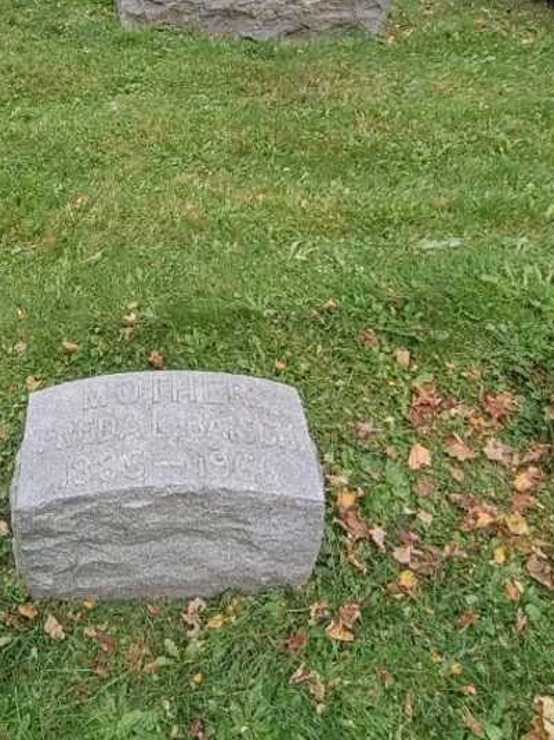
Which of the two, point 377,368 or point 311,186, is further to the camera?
point 311,186

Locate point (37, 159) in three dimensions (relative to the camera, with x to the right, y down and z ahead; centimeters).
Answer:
(-132, -116, 407)

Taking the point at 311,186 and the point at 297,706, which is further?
the point at 311,186

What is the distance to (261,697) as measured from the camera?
7.36 feet

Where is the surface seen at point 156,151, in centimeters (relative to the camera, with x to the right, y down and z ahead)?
(-68, -124, 425)

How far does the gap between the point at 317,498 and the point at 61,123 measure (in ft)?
10.2

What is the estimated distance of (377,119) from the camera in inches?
187

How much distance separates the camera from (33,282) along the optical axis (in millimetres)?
3272

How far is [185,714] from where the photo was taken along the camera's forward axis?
86.0 inches

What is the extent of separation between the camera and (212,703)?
87.3 inches

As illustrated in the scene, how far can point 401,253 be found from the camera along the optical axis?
361cm

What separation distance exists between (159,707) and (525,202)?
9.85ft

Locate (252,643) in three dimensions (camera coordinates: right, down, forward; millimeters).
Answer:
(-84, 770, 2359)

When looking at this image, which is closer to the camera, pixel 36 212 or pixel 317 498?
pixel 317 498

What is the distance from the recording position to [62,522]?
2.17 metres

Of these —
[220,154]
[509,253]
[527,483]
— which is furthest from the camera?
[220,154]

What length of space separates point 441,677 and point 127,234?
2244 millimetres

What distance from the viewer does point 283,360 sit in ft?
10.2

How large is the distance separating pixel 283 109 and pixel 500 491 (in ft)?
9.46

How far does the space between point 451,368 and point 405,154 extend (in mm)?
1721

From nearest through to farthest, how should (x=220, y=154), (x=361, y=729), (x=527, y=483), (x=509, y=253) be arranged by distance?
(x=361, y=729)
(x=527, y=483)
(x=509, y=253)
(x=220, y=154)

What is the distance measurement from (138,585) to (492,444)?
138 centimetres

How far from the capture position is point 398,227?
3.84m
